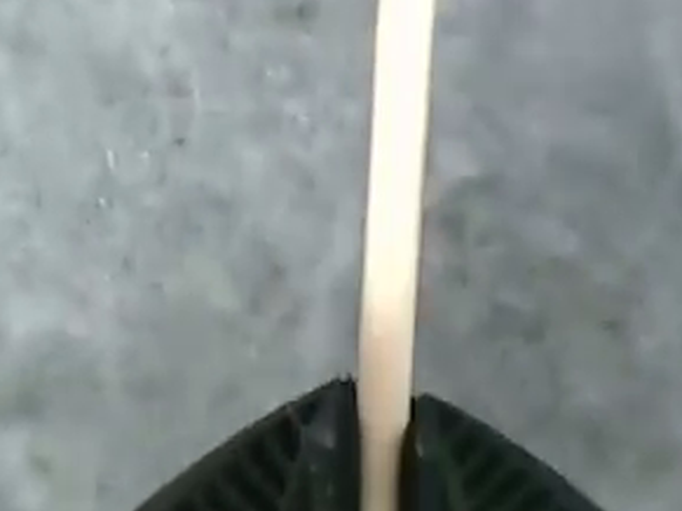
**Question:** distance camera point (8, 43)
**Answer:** 13.3 cm

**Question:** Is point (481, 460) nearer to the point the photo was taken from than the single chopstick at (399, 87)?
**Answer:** yes

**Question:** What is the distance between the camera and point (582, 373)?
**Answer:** 14.5 cm

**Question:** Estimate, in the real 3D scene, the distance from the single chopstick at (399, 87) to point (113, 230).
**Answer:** 4.1 cm

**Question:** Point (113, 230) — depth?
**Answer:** 13.8 cm

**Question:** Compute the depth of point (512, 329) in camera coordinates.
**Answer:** 14.4 cm

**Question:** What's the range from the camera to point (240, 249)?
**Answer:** 13.9 cm

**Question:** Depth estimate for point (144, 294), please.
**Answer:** 14.0 cm

